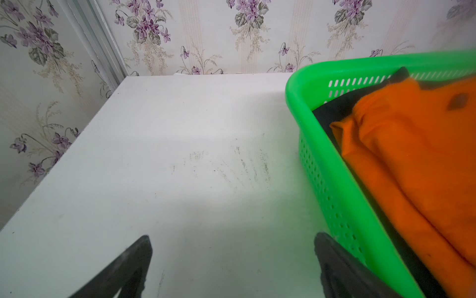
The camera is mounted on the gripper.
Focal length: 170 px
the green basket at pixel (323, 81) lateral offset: 97 millimeters to the right
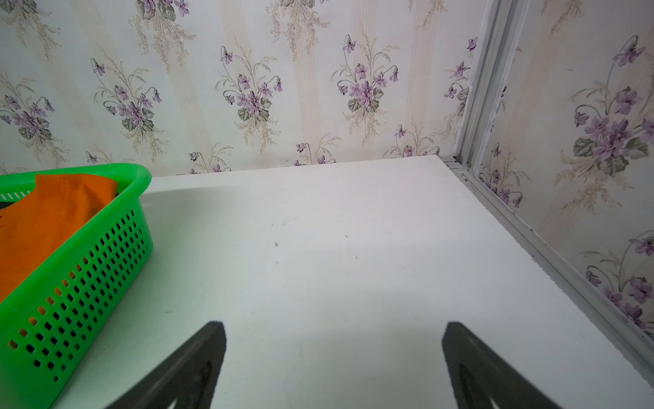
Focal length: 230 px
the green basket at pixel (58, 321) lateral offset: 214 millimeters to the left
